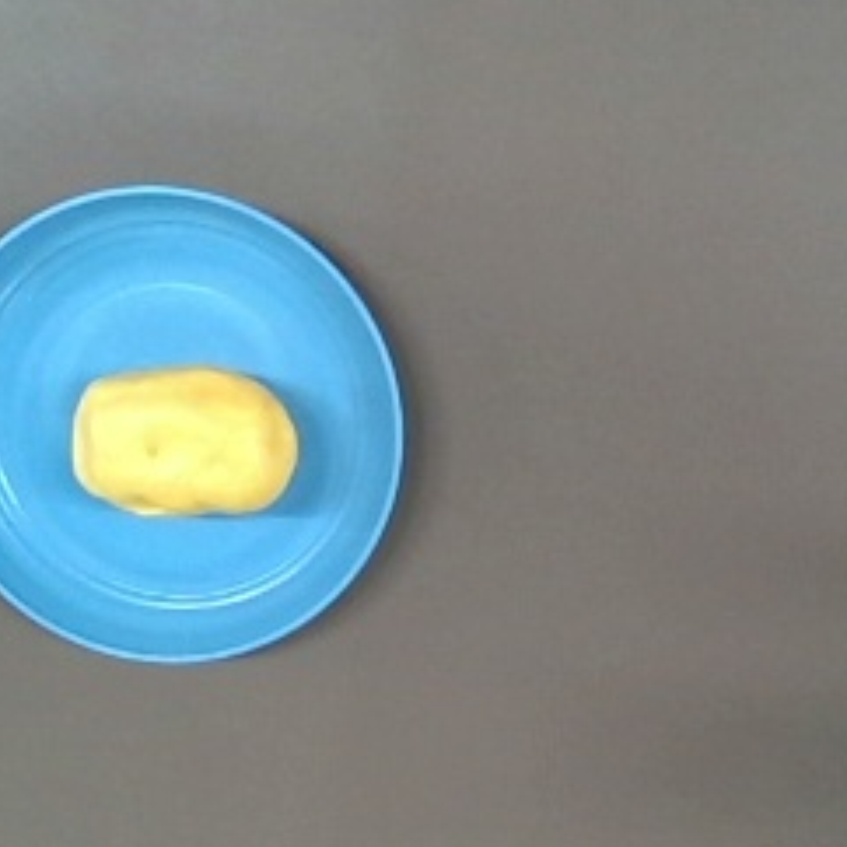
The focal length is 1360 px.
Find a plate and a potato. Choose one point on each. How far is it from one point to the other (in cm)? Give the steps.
Plate: at (148, 274), depth ≈ 55.7 cm
Potato: at (187, 439), depth ≈ 52.1 cm
Difference in the image plane ≈ 7.3 cm
Depth difference = 55.7 - 52.1 = 3.6 cm
Distance = √(difference in the image plane² + depth difference²) = √(7.3² + 3.6²) = 8.1 cm
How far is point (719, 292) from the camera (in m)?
0.56
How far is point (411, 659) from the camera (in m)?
0.59
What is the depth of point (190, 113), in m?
0.55
